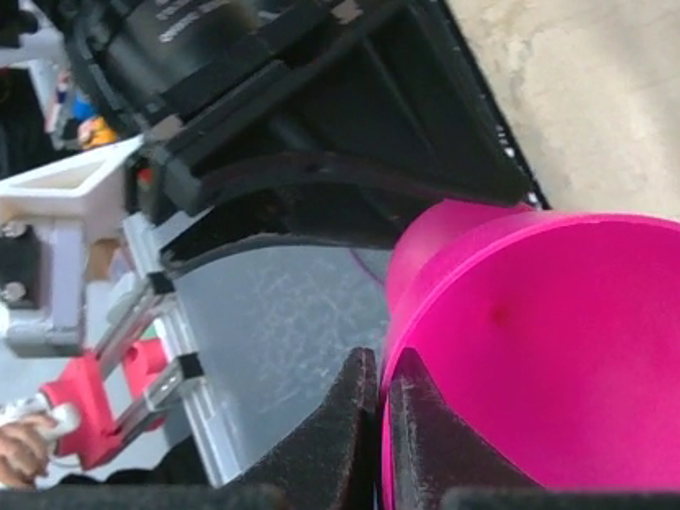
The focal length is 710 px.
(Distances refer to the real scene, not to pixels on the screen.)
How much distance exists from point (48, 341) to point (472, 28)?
35.7cm

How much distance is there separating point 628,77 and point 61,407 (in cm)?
89.2

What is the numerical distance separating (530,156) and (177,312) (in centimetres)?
54.2

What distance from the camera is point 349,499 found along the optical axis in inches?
2.80

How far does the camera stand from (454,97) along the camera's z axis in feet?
0.798

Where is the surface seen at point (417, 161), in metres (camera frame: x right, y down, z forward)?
(0.026, -0.030, 0.233)

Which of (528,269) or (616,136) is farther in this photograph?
(616,136)

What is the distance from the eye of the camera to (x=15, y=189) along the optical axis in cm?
21.2

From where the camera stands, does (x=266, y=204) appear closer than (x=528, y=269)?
No

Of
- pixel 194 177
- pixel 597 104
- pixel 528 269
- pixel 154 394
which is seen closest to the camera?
pixel 528 269

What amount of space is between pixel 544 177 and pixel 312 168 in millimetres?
263

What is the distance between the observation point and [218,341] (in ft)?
2.624

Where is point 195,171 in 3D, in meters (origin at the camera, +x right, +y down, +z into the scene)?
(-0.040, -0.023, 0.202)

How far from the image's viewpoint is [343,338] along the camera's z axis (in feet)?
2.016

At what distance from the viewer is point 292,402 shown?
0.694 meters

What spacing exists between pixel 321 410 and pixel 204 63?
5.73 inches

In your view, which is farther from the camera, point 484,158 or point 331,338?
point 331,338

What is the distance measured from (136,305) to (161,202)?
0.700 metres

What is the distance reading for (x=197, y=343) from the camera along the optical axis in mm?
845

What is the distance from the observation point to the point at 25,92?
5.357 ft

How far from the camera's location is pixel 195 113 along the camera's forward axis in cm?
21.1

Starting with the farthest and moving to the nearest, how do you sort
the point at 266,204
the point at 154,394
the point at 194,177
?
1. the point at 154,394
2. the point at 266,204
3. the point at 194,177

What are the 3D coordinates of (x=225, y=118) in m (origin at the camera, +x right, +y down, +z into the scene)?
(-0.032, -0.038, 0.206)
